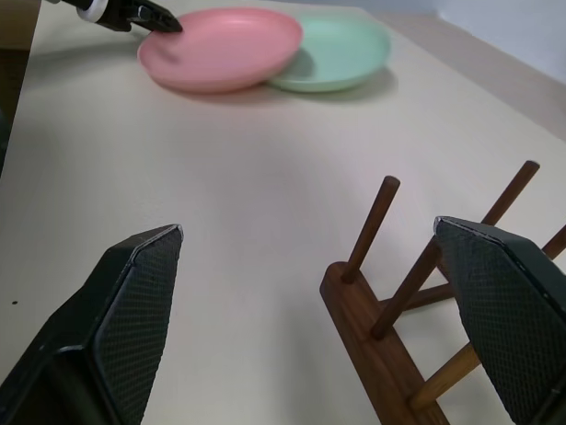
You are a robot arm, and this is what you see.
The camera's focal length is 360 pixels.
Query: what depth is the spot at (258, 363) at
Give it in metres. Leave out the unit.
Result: 0.195
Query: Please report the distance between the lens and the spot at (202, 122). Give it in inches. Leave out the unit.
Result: 13.7
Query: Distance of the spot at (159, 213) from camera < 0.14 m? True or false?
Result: False.
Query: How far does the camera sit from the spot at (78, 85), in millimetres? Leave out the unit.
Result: 366
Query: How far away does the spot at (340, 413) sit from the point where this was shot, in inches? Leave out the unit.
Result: 7.3
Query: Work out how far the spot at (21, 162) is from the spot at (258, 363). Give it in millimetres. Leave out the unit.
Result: 240
